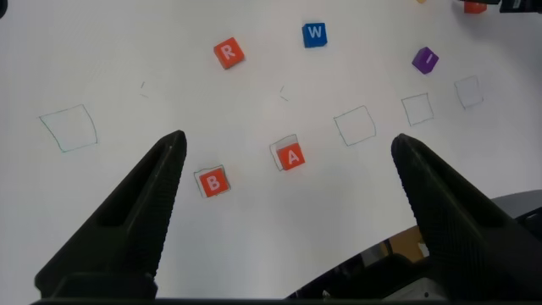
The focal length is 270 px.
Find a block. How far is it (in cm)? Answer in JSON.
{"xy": [229, 52], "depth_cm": 35.7}
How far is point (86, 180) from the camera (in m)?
0.333
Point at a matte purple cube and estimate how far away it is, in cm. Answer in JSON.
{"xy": [426, 58], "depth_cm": 42.9}
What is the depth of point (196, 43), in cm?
36.4
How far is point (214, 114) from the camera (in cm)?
36.9
